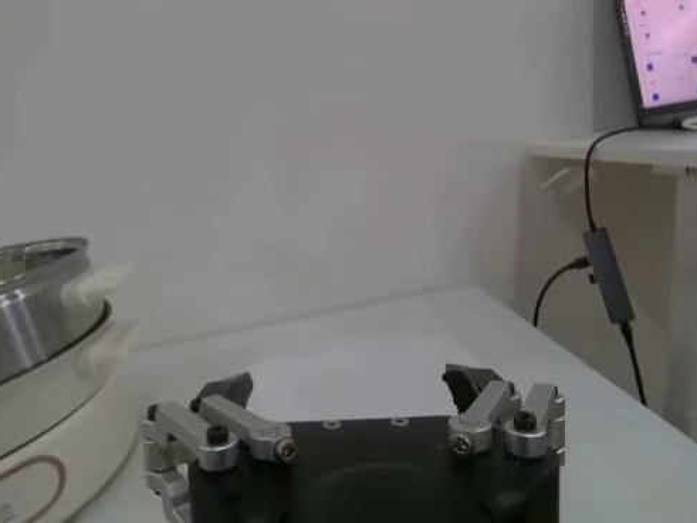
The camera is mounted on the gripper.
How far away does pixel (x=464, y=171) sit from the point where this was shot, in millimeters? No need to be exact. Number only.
762
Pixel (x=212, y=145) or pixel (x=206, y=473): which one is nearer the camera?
pixel (x=206, y=473)
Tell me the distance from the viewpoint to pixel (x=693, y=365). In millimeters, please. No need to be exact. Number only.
694
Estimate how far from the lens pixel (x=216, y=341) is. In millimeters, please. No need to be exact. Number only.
714
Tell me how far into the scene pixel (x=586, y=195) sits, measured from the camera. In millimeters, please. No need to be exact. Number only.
611
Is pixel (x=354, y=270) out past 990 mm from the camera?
no
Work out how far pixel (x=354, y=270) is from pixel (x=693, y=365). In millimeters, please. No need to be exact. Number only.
511
